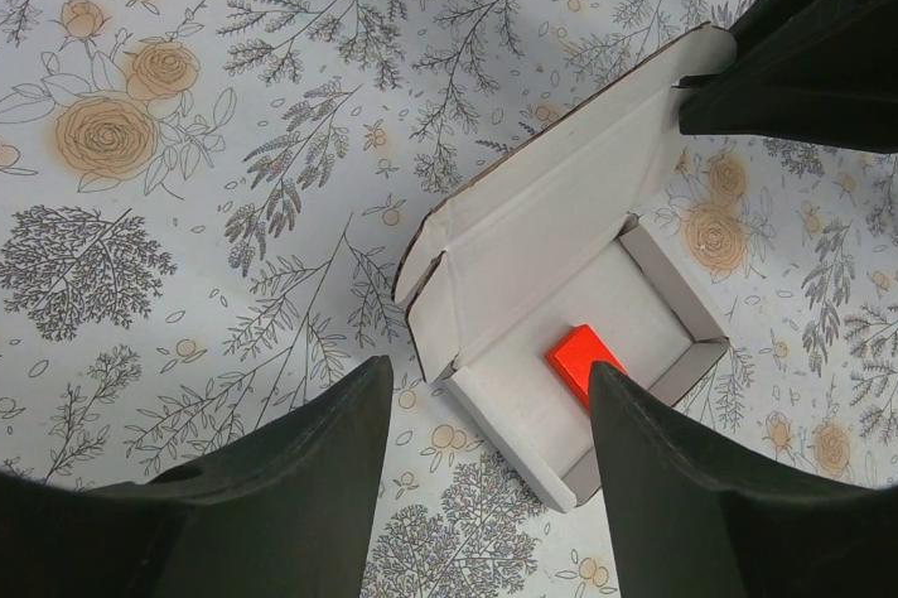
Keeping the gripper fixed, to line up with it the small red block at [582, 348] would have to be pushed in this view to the left.
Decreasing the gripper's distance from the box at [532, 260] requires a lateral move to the right.
